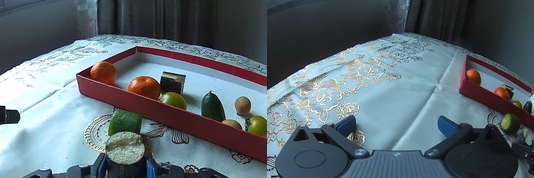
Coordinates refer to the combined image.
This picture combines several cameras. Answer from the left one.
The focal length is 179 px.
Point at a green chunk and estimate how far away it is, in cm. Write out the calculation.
Position in the image: (125, 122)
Opposite edges: (109, 121), (141, 126)
Apparent size = √((141 − 109)² + (126 − 121)²) = 32 px
True size ≈ 3.4 cm
Distance from the camera = focal length × true size / apparent size = 179 × 3.4 / 32 = 19.0 cm
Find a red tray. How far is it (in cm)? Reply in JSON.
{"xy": [184, 121], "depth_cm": 19.1}
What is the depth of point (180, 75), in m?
0.248
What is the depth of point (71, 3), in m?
0.746
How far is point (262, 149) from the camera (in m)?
0.144
